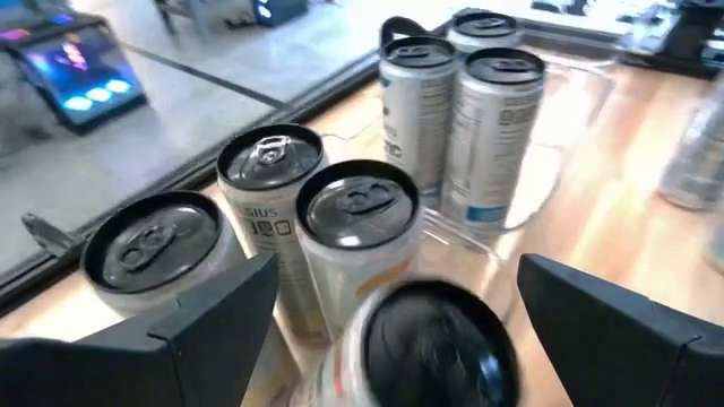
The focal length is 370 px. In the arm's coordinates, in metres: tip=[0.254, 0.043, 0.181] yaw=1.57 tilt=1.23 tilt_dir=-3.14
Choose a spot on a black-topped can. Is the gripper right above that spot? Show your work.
Black-topped can: pixel (436, 338)
Spot straight below the gripper: (396, 317)
Offset right in the image ≈ 0.013 m
Offset up in the image ≈ -0.006 m
Image right, in the arm's axes = (cos(yaw), sin(yaw)) = (cos(1.57), sin(1.57)) = (0.001, 1.000)
Image up, in the arm's axes = (-sin(yaw), cos(yaw)) = (-1.000, 0.001)
Move = offset right · image right + offset up · image up = 0.013 · (0.001, 1.000) + (-0.006) · (-1.000, 0.001) = (0.006, 0.013) m
Target = tip + move = (0.254, 0.043) + (0.006, 0.013) = (0.260, 0.056) m
Distance to move = √(0.006² + 0.013²) = 0.014 m
Lined up (within 0.02 m)? 0.014 < 0.02, so yes
